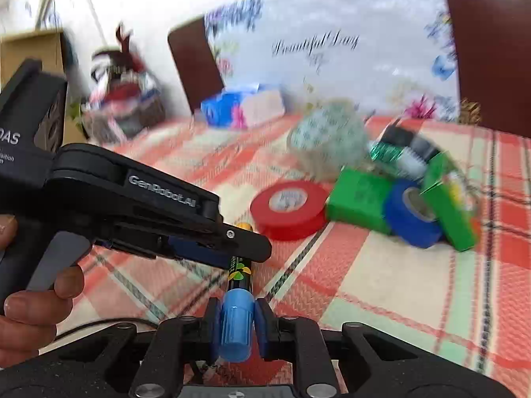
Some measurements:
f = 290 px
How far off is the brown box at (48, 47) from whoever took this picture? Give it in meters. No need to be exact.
Approximately 0.86 m.
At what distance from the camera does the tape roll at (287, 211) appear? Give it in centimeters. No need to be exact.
Approximately 26 cm.
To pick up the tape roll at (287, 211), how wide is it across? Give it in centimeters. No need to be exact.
Approximately 7 cm.
